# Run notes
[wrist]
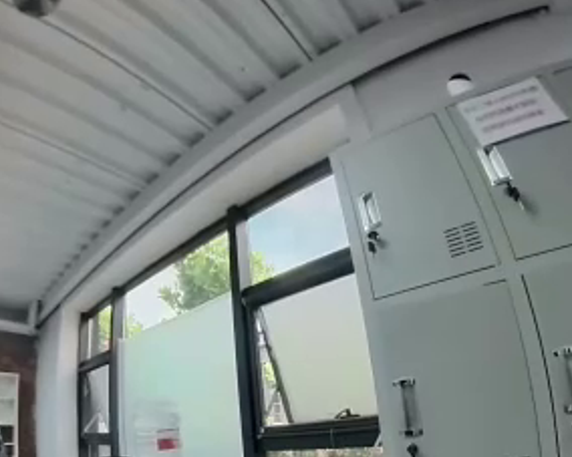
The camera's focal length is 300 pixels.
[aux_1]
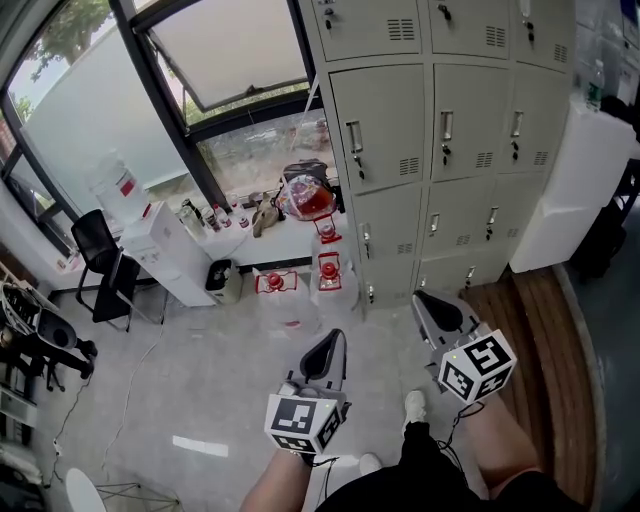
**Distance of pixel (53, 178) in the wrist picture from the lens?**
~1.96m

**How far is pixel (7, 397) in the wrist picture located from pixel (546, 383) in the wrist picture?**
~4.72m

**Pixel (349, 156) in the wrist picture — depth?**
~0.84m

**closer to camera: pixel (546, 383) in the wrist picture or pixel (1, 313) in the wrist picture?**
Pixel (546, 383) in the wrist picture

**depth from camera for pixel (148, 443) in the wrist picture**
~1.08m

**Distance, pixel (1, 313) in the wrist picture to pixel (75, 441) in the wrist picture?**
~2.05m

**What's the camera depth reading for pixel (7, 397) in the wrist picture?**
~2.49m

